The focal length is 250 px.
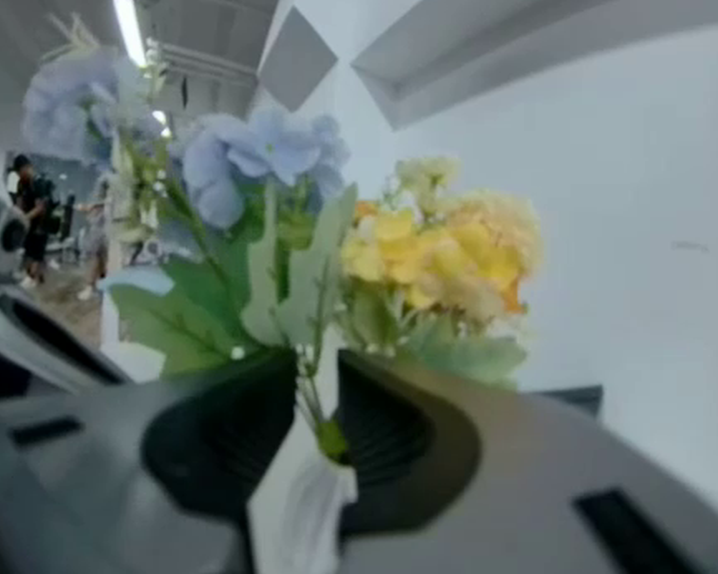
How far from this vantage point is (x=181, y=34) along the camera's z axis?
131.9 cm

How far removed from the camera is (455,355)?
13.3 centimetres

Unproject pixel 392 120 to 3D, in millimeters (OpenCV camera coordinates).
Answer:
(106, -444, 588)

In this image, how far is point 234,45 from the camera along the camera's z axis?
1634 mm

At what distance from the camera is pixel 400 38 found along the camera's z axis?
393mm

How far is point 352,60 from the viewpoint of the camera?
0.474 metres

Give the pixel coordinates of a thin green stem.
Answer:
(317,413)

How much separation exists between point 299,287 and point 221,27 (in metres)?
3.035

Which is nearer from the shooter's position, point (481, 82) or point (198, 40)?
point (481, 82)

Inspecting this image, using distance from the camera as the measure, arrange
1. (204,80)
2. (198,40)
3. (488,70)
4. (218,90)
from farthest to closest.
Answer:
(218,90)
(204,80)
(198,40)
(488,70)

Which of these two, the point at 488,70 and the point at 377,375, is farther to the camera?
the point at 488,70

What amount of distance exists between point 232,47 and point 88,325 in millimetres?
3145

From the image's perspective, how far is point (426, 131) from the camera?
1.682 ft

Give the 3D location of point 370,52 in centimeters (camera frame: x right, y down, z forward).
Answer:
(5.3, -55.2, 44.2)

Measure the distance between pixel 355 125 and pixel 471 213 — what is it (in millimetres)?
542

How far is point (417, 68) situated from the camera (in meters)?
0.497

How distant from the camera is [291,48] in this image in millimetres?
503

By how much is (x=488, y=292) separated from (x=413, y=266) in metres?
0.038
